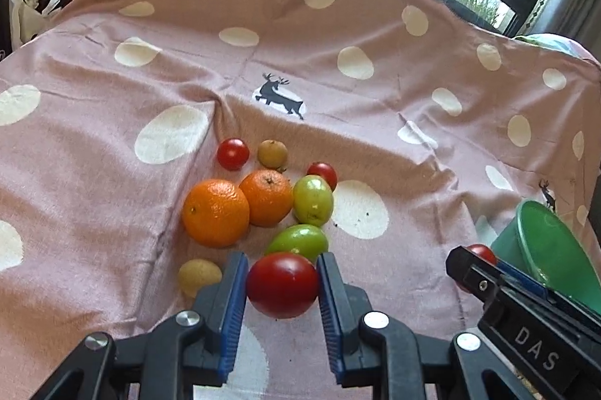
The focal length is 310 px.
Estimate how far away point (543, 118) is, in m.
0.483
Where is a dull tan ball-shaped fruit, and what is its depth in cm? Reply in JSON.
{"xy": [273, 153], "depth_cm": 27.0}
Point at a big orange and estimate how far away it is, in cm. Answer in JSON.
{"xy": [216, 213], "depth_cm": 18.4}
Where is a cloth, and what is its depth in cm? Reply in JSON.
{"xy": [85, 158], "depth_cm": 21.0}
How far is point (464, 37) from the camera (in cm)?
52.5
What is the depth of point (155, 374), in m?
0.054
